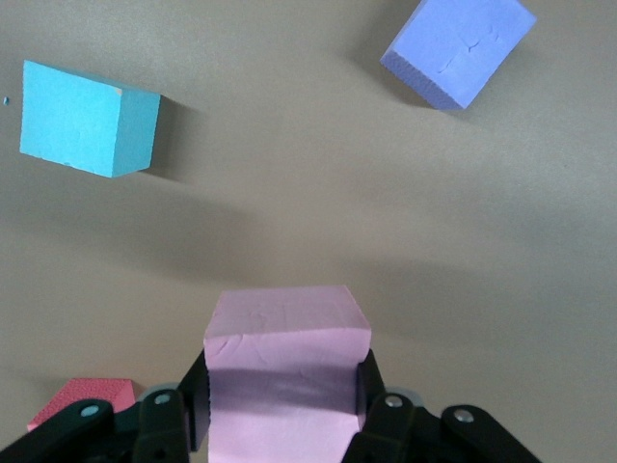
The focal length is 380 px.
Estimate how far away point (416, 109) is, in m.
0.289
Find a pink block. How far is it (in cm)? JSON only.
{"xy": [286, 371], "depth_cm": 13.7}
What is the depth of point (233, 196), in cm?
31.1
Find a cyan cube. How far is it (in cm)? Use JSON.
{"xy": [89, 118], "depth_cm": 23.8}
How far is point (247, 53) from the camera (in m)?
0.278
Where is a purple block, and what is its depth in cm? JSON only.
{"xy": [459, 49], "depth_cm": 22.2}
